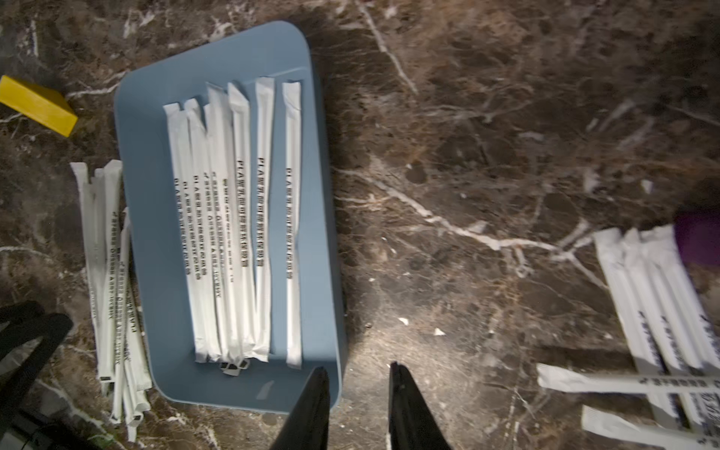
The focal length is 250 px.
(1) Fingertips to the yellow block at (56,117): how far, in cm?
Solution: ~42.4 centimetres
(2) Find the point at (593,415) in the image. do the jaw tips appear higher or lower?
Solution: higher
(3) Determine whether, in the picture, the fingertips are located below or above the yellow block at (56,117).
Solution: below
